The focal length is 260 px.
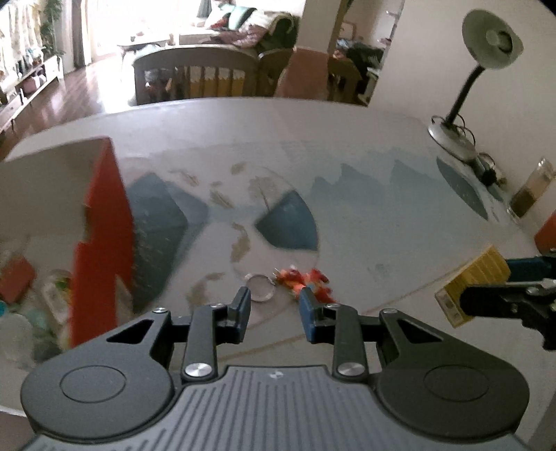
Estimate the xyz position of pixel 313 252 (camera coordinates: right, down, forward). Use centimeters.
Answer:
(4.2, 2.1, 28.0)

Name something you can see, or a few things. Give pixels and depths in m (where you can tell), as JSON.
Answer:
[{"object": "metal ring", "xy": [260, 287]}, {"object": "desk lamp", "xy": [451, 132], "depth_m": 0.591}, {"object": "glass jar", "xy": [531, 190]}, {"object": "red open cardboard box", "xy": [101, 221], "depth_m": 0.155}, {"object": "red keychain charm", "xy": [306, 279], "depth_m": 0.244}]

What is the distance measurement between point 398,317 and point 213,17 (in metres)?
4.197

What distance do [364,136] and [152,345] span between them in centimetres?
52.1

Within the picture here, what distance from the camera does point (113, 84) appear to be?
7.624ft

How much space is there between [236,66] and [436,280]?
877 millimetres

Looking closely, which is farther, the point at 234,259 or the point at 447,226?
the point at 447,226

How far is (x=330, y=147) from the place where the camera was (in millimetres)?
427

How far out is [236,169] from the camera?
1.135 feet

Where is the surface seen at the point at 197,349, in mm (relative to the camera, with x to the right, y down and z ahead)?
(-24, 36, 71)

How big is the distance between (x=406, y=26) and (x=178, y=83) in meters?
1.509

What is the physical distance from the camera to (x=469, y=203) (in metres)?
0.421

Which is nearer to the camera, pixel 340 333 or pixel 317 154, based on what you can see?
pixel 340 333

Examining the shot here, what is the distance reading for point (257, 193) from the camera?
321 millimetres

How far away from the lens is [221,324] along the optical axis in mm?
107

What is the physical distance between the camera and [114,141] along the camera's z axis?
35.0 cm

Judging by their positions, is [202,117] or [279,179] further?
[202,117]

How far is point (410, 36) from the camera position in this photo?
779 mm
